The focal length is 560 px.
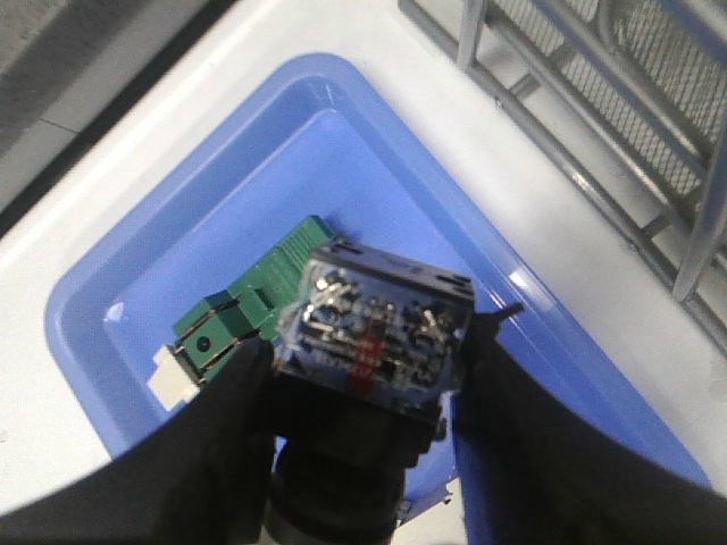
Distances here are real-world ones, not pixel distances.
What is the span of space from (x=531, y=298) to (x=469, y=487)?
18.7 cm

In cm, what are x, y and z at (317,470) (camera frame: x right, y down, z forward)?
(-0.9, 4.2, 10.6)

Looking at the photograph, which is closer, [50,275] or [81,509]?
[81,509]

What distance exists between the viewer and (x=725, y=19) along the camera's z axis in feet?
0.353

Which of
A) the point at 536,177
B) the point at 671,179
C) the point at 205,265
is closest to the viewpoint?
the point at 671,179

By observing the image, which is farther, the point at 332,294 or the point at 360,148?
the point at 360,148

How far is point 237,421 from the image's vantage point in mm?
85

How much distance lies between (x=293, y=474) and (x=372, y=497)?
15mm

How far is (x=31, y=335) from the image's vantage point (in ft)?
1.290

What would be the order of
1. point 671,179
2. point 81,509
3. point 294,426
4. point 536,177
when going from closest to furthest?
1. point 81,509
2. point 294,426
3. point 671,179
4. point 536,177

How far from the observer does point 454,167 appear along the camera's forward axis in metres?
0.325

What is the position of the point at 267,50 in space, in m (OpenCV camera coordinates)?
(-0.062, -0.126, 0.359)

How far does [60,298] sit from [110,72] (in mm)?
145

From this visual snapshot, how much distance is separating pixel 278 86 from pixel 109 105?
0.449ft

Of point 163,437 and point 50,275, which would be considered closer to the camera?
point 163,437

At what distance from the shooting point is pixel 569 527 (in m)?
0.063

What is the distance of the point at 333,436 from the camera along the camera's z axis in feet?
0.344

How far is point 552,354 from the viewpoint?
0.946ft

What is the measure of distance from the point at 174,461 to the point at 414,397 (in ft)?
0.152

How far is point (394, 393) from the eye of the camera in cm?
10.4

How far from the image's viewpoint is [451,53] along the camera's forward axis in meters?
0.322

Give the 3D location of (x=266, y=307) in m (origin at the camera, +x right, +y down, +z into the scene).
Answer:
(-0.054, 0.033, 0.308)

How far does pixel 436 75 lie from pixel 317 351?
26.2 centimetres
